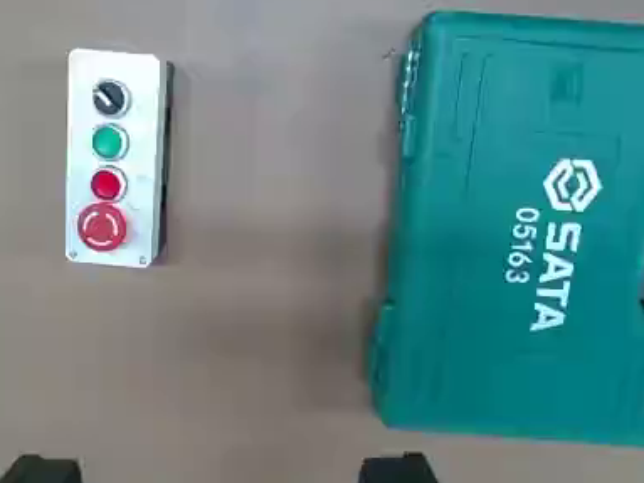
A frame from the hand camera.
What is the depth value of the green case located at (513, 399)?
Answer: 22.2 in.
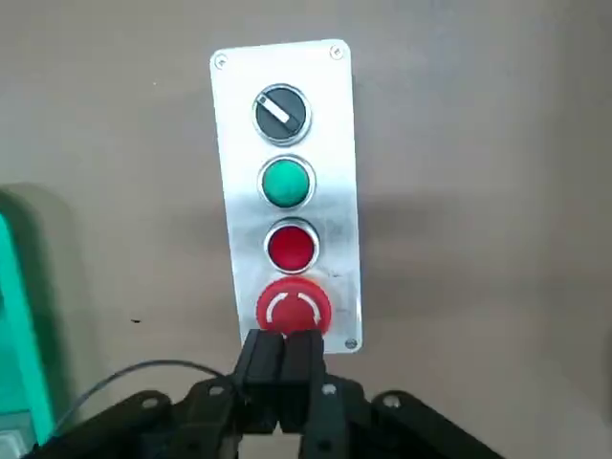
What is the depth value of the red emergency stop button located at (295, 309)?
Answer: 7.3 in.
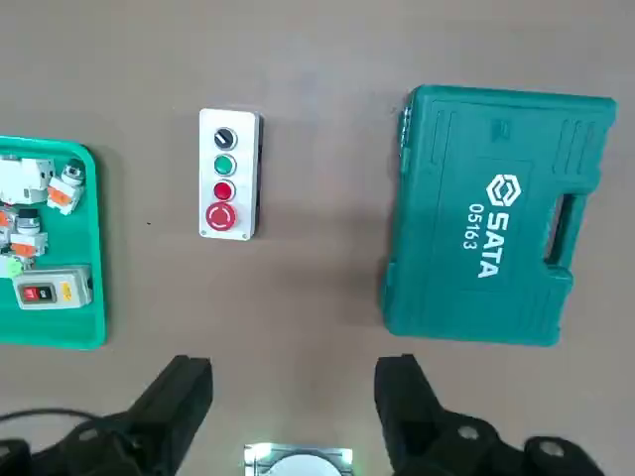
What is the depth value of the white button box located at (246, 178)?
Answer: 19.9 in.
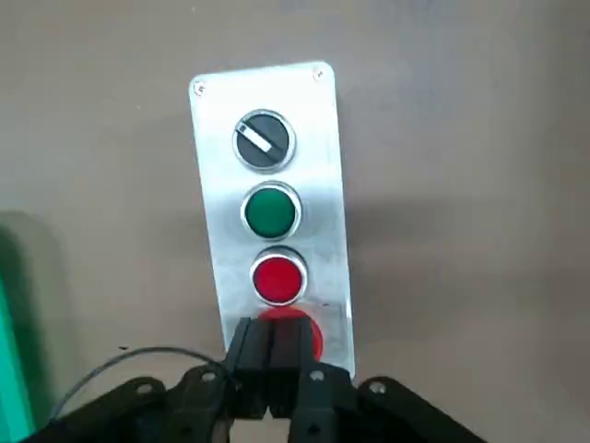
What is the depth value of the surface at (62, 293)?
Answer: 10.7 in.
